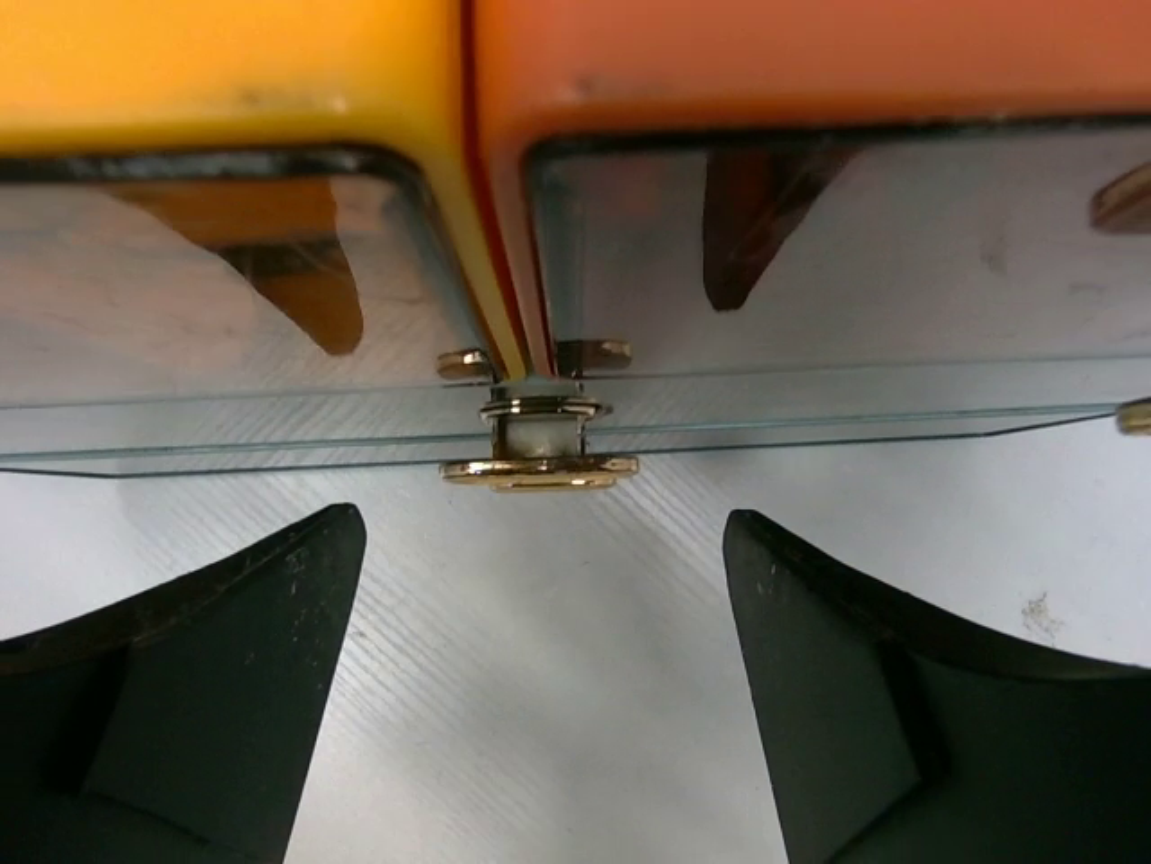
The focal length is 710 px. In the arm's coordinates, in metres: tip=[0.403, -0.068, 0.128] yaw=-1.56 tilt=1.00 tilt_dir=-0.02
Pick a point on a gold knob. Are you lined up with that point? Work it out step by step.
Gold knob: at (536, 472)
Where the gripper would land if it went straight down: (537, 525)
Error right in the picture ≈ -0.001 m
Error up in the picture ≈ 0.010 m
Picture right, in the arm's axes = (cos(yaw), sin(yaw)) = (cos(-1.56), sin(-1.56)) = (0.011, -1.000)
Picture up, in the arm's axes = (-sin(yaw), cos(yaw)) = (1.000, 0.011)
Move = error right × picture right + error up × picture up = -0.001 × (0.011, -1.000) + 0.010 × (1.000, 0.011) = (0.010, 0.001) m
New position = tip + move = (0.403, -0.068) + (0.010, 0.001) = (0.413, -0.067) m
Length of the move = √(0.010² + 0.001²) = 0.010 m
Lined up (within 0.02 m)? 0.010 < 0.02, so yes
